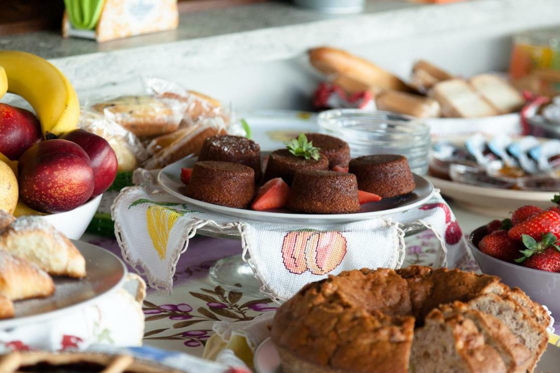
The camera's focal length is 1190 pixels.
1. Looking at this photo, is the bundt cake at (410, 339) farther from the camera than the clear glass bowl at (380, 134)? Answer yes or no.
No
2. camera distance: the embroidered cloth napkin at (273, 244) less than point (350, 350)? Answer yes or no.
No
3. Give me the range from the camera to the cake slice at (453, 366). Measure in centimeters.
Approximately 96.2 centimeters
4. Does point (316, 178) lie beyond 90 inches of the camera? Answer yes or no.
No
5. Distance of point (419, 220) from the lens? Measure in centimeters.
Approximately 125.6 centimeters
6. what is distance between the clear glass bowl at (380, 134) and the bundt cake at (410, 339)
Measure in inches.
Approximately 28.3 inches
